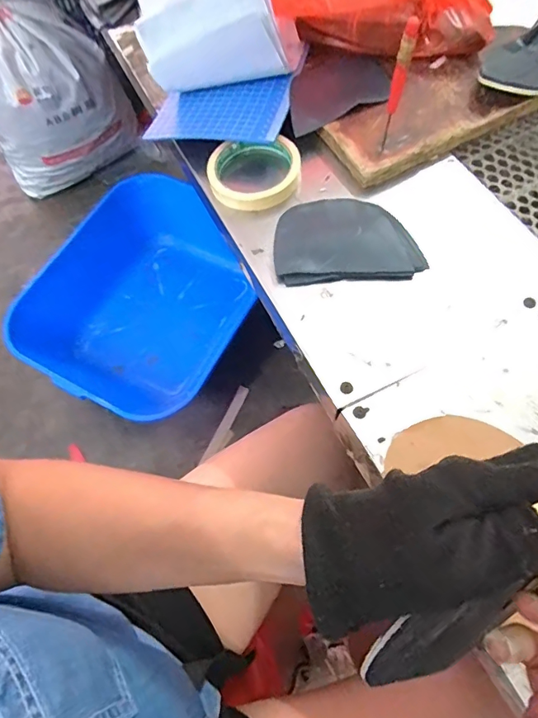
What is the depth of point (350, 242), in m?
0.420
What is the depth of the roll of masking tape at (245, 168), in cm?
46.5
